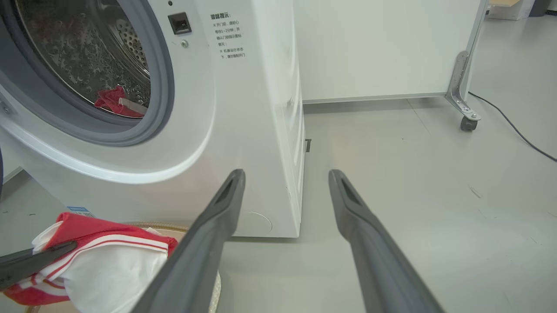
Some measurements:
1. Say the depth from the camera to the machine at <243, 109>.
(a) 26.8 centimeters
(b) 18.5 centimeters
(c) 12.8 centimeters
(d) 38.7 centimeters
(a) 26.8 centimeters
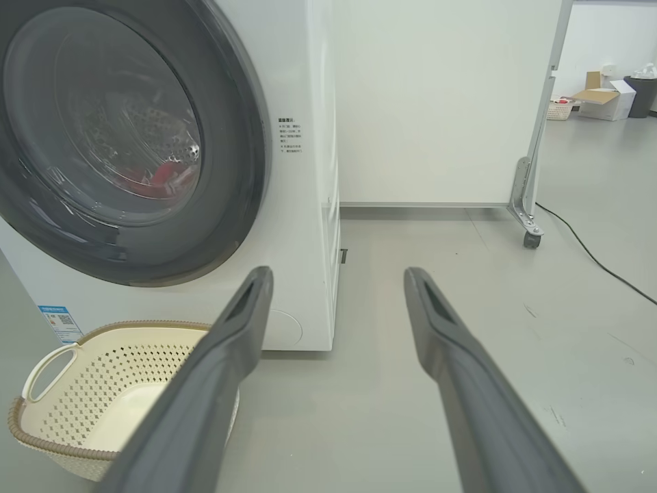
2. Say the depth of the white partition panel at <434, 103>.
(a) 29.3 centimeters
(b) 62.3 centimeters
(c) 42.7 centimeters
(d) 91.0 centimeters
(d) 91.0 centimeters
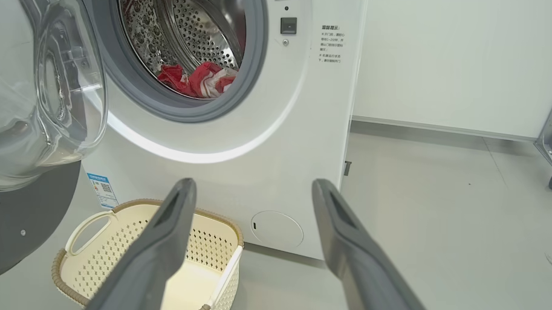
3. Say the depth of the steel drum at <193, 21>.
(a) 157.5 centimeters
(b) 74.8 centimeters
(b) 74.8 centimeters
